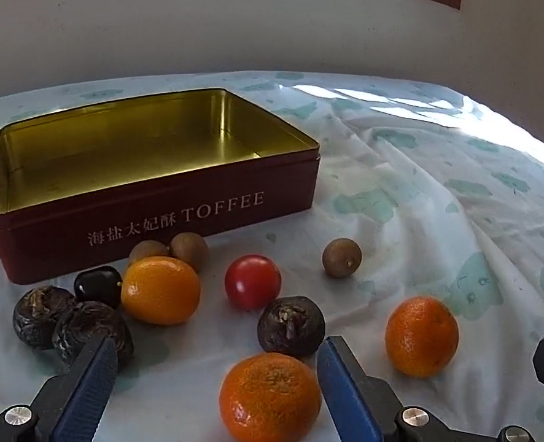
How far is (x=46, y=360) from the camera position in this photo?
0.154 metres

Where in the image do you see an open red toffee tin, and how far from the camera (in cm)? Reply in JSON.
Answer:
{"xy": [43, 250], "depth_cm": 19.0}

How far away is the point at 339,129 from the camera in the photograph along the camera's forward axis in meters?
0.417

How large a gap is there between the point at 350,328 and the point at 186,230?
120 mm

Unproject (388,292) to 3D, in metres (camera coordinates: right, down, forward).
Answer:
(0.074, 0.044, 0.227)

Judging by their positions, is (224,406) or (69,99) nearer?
(224,406)

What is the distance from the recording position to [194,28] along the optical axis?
27.27 inches

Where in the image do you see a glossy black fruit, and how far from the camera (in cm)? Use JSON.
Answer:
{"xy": [98, 286], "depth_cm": 17.8}

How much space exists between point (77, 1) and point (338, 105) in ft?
1.746

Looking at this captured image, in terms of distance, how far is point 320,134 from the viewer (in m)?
0.414

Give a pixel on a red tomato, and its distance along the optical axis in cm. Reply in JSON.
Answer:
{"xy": [253, 282], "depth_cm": 19.2}

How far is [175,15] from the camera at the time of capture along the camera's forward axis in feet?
2.177

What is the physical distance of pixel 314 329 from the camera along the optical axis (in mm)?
177

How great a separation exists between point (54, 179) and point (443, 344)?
1.056ft

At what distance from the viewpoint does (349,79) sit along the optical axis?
0.725 m

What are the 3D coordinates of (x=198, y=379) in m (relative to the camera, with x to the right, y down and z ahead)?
(-0.033, 0.074, 0.162)

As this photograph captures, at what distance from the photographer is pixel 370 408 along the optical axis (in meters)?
0.079

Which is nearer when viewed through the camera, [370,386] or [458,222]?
[370,386]

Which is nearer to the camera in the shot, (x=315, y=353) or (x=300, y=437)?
(x=300, y=437)

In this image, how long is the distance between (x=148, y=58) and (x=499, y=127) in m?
0.694
